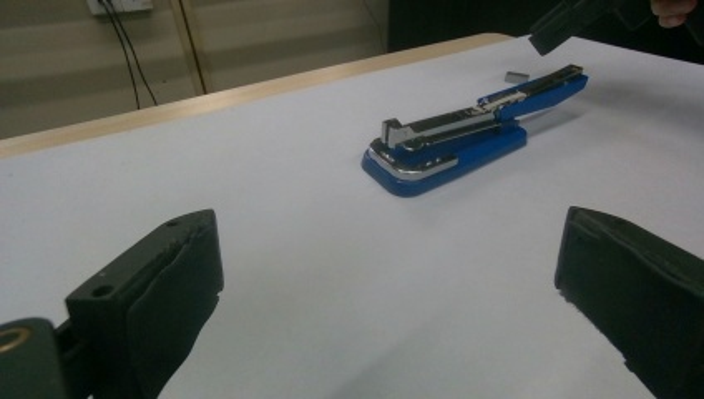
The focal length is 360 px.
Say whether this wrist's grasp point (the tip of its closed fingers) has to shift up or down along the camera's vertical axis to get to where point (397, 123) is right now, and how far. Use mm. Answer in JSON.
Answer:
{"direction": "up", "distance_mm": 58}

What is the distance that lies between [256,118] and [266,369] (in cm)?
23.9

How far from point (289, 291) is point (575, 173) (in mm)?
218

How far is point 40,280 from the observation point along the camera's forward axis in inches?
7.44

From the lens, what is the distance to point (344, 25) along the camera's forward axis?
1581 millimetres

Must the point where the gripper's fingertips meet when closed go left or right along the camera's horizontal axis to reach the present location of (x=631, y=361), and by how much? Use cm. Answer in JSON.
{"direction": "right", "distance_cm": 4.7}

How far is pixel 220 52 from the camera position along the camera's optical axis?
53.08 inches

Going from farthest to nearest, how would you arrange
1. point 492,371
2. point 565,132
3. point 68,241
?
point 565,132
point 68,241
point 492,371

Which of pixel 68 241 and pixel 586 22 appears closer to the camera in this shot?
pixel 68 241

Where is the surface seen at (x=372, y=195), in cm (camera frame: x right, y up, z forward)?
(1.4, 0.3, 24.3)

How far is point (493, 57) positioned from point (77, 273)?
482mm

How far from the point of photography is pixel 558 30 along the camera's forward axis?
0.338 meters

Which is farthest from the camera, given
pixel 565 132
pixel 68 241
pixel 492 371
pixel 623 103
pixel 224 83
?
pixel 224 83

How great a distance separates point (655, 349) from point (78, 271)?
24.1 cm

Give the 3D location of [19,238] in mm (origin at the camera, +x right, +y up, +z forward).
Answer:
(-199, -23, 214)

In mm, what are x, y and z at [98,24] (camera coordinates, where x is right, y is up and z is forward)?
(-767, 531, 1080)

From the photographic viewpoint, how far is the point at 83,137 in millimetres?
355

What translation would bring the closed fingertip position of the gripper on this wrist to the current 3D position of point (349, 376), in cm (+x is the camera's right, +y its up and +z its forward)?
(-1.1, -6.6, 3.6)

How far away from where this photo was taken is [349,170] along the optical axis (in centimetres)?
26.6

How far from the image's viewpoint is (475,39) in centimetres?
60.3

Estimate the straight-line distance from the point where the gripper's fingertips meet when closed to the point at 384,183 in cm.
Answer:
13.3

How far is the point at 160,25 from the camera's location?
119.1 cm

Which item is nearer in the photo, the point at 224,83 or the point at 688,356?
the point at 688,356

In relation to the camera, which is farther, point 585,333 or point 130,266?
point 585,333

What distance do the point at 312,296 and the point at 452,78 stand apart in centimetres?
31.9

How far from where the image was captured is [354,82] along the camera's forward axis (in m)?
0.400

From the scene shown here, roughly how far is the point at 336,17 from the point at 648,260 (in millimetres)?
1681
